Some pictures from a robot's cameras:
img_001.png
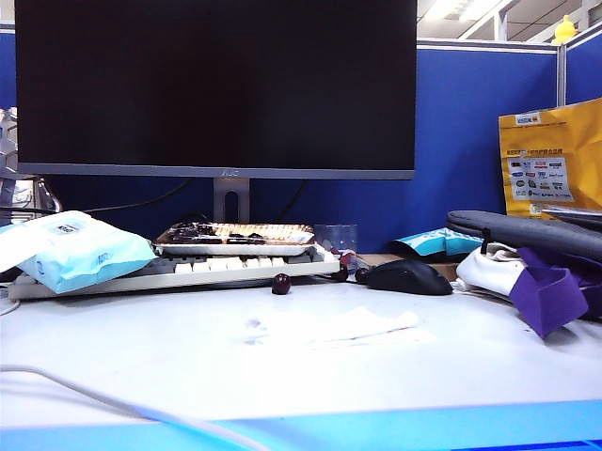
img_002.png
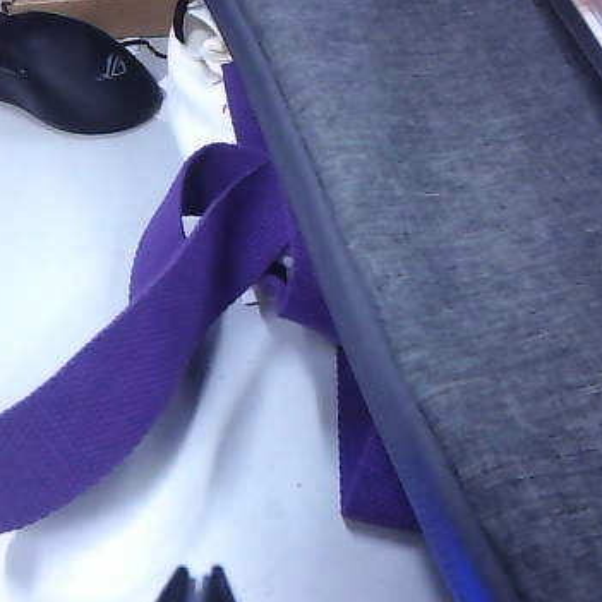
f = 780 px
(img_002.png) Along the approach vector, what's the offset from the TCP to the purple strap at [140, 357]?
About 0.120 meters
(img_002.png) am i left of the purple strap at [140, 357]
No
